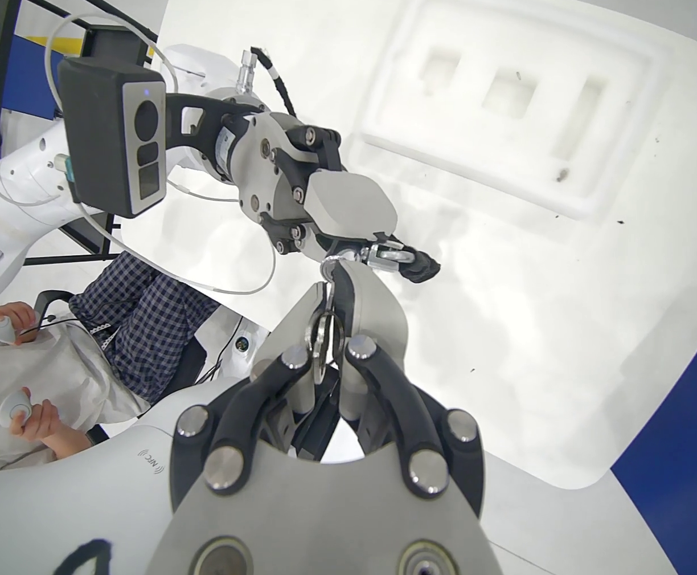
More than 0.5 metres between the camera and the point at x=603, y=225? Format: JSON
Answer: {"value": false}
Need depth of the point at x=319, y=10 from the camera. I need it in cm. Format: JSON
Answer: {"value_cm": 38.3}
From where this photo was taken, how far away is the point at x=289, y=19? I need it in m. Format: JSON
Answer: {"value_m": 0.400}
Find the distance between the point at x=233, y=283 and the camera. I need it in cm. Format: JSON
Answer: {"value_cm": 50.9}
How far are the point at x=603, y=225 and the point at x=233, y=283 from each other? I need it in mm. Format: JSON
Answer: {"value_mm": 573}
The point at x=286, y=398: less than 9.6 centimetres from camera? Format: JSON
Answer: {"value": true}
